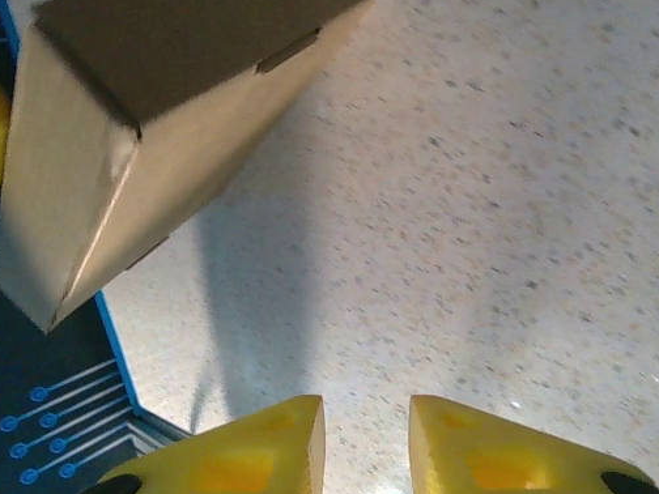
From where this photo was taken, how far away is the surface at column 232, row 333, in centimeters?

42.0 centimeters

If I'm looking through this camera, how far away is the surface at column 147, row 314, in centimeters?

55.0 centimeters

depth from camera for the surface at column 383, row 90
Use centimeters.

23.5 centimeters

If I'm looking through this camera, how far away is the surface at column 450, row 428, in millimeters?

76 millimeters

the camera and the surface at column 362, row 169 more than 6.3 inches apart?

Yes

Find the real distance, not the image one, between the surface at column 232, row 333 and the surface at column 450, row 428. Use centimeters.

36.0 centimeters

